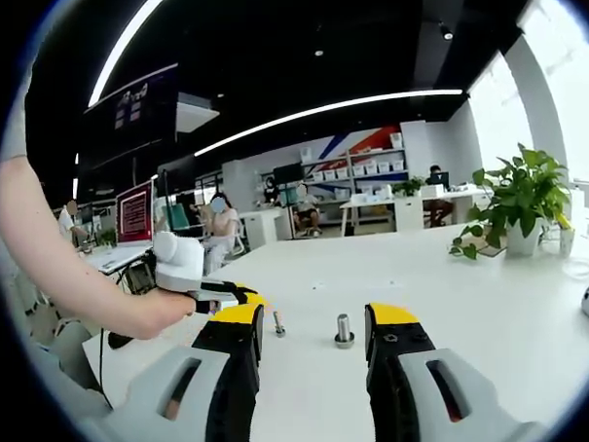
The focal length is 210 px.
depth of the spot at pixel column 371, row 96
A. 6.49 m
B. 3.07 m
B
how far behind the spot at pixel column 372, row 255, depth-wise, is the spot at pixel column 282, row 211?
A. 3.82 m
B. 1.89 m
C. 0.94 m
D. 0.46 m
A
Which is closer to where the photo was taken from, the spot at pixel column 363, row 164 or the spot at pixel column 467, row 254?
A. the spot at pixel column 467, row 254
B. the spot at pixel column 363, row 164
A
What depth would a depth sensor at the camera report for the spot at pixel column 237, row 199?
A. 1.93 m
B. 3.36 m
C. 5.84 m
D. 1.11 m
C
How far back from the lens is the spot at pixel column 377, row 211?
A. 8.82 m
B. 2.34 m
C. 4.54 m
C
